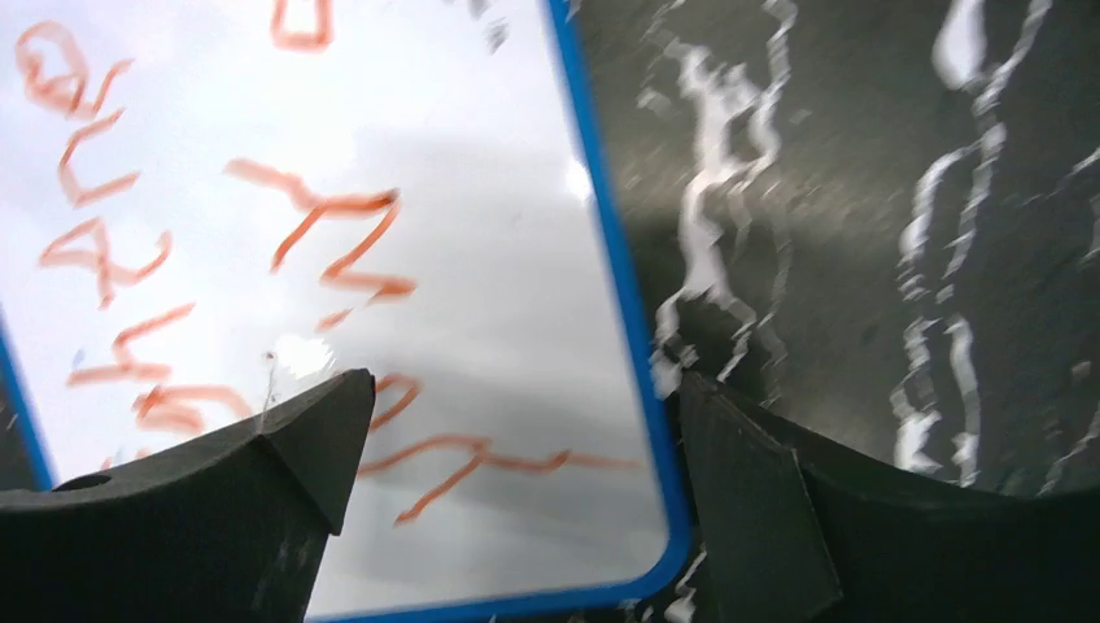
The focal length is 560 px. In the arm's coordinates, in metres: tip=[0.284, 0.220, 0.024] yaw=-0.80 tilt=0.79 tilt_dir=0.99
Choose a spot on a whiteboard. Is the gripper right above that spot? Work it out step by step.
Whiteboard: pixel (308, 201)
Where the gripper would land: (530, 376)
Error right in the picture ≈ -0.066 m
Error up in the picture ≈ 0.049 m
Picture right, in the arm's axes = (cos(yaw), sin(yaw)) = (cos(-0.80), sin(-0.80)) = (0.697, -0.717)
Picture up, in the arm's axes = (-sin(yaw), cos(yaw)) = (0.717, 0.697)
Move = error right × picture right + error up × picture up = -0.066 × (0.697, -0.717) + 0.049 × (0.717, 0.697) = (-0.011, 0.081) m
Target = tip + move = (0.284, 0.220) + (-0.011, 0.081) = (0.273, 0.301) m
Length of the move = √((-0.011)² + 0.081²) = 0.082 m
Lined up (within 0.02 m)? 0.082 ≥ 0.02, so no
